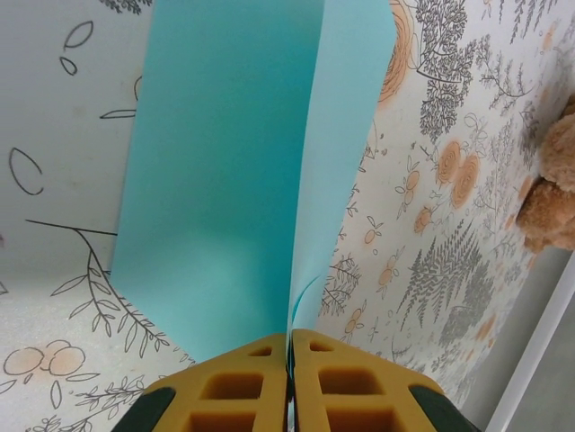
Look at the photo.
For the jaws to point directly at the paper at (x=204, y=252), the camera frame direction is up.
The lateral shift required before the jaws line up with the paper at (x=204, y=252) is three centimetres left.
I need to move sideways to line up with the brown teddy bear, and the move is twenty-eight centimetres right.
